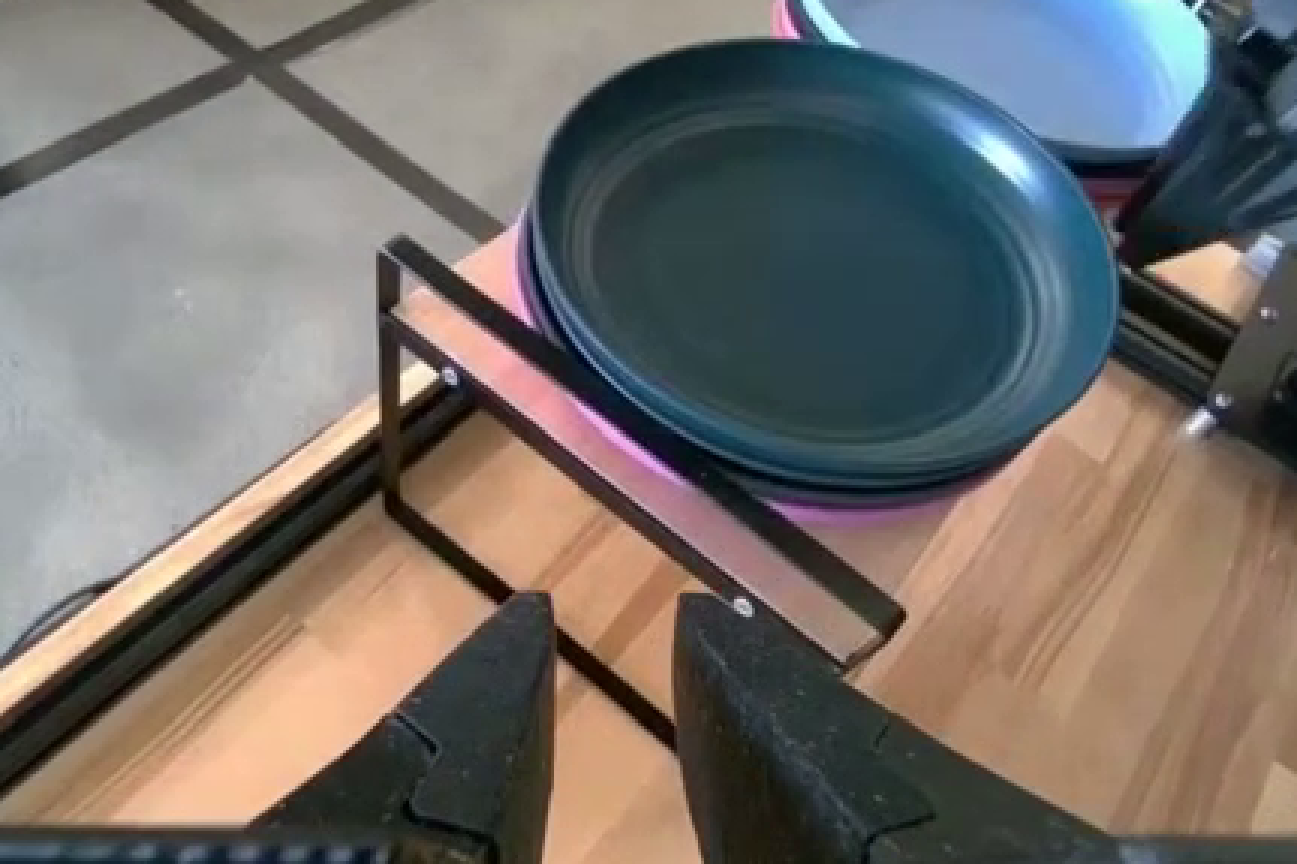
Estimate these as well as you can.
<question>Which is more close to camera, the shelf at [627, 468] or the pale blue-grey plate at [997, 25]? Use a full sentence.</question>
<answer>Of the shelf at [627, 468] and the pale blue-grey plate at [997, 25], the shallower in depth is the shelf.</answer>
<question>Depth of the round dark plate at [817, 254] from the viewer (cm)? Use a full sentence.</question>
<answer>From where the picture was taken, the round dark plate at [817, 254] is about 34.9 centimetres away.</answer>
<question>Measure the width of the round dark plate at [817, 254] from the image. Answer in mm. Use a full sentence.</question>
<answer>From the image, the width of the round dark plate at [817, 254] is estimated at 194 millimetres.</answer>
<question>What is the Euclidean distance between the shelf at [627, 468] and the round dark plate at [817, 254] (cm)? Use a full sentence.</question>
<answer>The direct distance between the shelf at [627, 468] and the round dark plate at [817, 254] works out to 10.6 centimetres.</answer>
